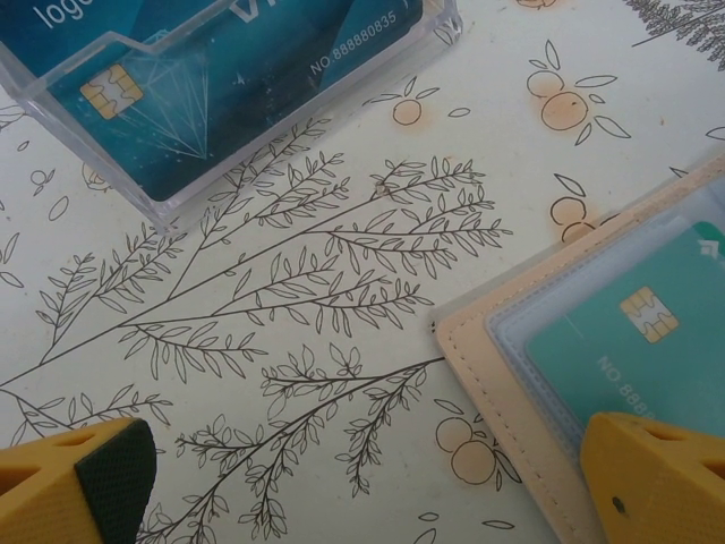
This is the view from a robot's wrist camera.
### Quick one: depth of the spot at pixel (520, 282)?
Roughly 113 millimeters

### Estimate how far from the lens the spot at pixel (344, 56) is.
Roughly 120 millimeters

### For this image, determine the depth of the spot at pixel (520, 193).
Roughly 119 millimeters

